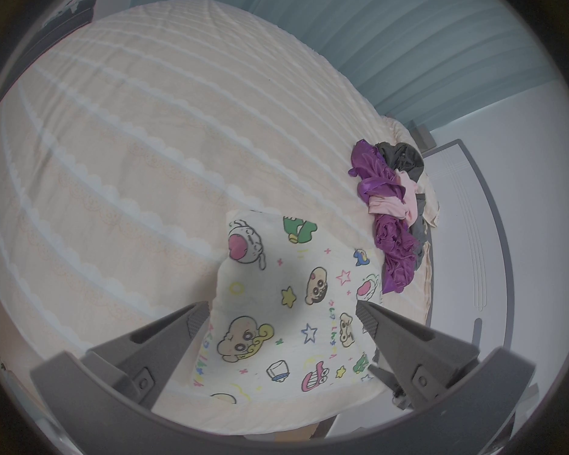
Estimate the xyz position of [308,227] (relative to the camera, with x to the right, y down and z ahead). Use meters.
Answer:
(0.029, 0.000, 0.190)

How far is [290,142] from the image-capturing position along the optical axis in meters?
0.26

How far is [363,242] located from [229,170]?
28.7 cm

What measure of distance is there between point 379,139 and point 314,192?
59.0 cm

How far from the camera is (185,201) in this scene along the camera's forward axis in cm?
15.0

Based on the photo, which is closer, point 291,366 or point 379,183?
point 291,366

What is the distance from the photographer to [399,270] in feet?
1.07

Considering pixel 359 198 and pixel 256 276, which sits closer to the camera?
pixel 256 276

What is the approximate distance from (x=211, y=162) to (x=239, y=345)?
0.657 ft

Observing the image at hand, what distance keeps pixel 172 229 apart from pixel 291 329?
16.1 cm

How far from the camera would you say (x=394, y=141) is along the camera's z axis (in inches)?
28.55

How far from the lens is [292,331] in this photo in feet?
0.49

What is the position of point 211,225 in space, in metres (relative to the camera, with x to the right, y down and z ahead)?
(-0.079, -0.002, 0.161)

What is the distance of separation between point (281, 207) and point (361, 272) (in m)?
0.16

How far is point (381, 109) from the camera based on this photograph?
3.394 ft

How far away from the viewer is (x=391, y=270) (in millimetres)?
328

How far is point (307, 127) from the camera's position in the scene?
298 mm

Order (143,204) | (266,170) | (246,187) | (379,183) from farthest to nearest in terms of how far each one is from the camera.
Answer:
1. (379,183)
2. (266,170)
3. (246,187)
4. (143,204)

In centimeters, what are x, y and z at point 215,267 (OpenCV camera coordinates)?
(-7.2, 4.2, 15.3)

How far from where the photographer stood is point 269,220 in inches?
6.53

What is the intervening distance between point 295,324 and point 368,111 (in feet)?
3.06

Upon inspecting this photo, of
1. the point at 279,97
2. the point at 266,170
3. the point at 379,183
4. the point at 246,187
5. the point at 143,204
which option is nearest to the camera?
the point at 143,204

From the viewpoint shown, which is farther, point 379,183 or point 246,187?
point 379,183
